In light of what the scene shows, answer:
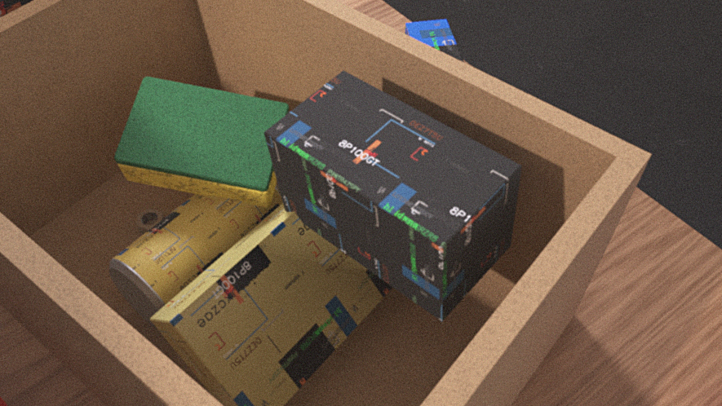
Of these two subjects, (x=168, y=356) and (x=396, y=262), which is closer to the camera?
(x=396, y=262)

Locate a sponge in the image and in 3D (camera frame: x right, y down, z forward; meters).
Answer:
(200, 141), at (-0.109, -0.042, 0.469)

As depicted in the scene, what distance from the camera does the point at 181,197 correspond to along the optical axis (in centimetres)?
57.0

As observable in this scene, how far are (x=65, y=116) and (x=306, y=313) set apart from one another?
0.239m

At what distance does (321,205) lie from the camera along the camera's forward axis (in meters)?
0.410

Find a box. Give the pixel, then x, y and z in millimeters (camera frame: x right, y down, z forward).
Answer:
(396, 190), at (18, -7, 363)

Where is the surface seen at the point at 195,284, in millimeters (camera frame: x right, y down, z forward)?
(-103, 51, 432)

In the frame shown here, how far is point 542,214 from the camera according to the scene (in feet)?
1.448

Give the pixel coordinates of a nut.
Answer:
(148, 218)

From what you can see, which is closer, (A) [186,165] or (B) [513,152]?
(B) [513,152]

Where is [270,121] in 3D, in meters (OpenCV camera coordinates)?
(-0.063, -0.056, 0.479)

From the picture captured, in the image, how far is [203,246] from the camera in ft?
1.524

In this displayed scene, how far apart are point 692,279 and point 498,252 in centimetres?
20.9

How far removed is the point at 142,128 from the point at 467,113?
219 millimetres

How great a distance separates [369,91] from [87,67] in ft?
0.749

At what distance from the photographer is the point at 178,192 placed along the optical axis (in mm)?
574

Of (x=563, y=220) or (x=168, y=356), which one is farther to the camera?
(x=168, y=356)

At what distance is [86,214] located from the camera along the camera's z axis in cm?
55.8

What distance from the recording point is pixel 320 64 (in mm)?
496

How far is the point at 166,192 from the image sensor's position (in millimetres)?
574
